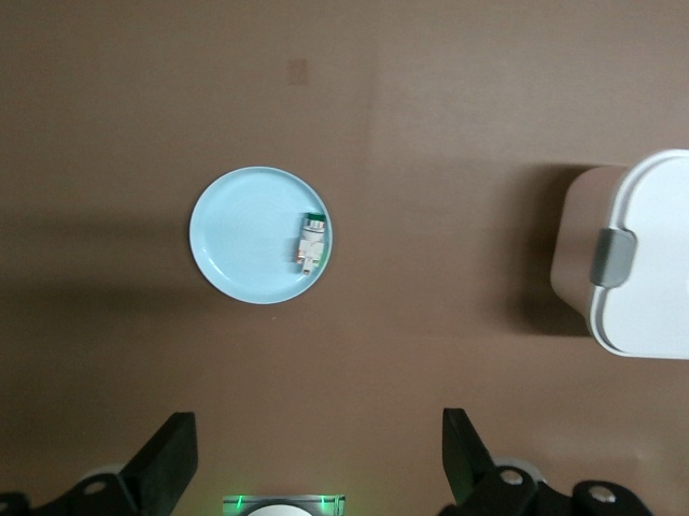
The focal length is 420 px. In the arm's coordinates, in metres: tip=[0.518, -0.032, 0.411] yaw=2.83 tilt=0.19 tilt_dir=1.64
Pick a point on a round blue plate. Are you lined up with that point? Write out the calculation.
Round blue plate: pixel (248, 217)
Going straight down, the gripper lands at: (317, 230)
Error right in the picture ≈ -0.092 m
Error up in the picture ≈ 0.017 m
Picture right, in the arm's axes = (cos(yaw), sin(yaw)) = (cos(2.83), sin(2.83)) = (-0.952, 0.307)
Picture up, in the arm's axes = (-sin(yaw), cos(yaw)) = (-0.307, -0.952)
Move = error right × picture right + error up × picture up = -0.092 × (-0.952, 0.307) + 0.017 × (-0.307, -0.952) = (0.082, -0.044) m
Target = tip + move = (0.518, -0.032) + (0.082, -0.044) = (0.600, -0.076) m
Distance to move = √(0.082² + (-0.044)²) = 0.093 m
Lined up (within 0.02 m)? 0.093 ≥ 0.02, so no
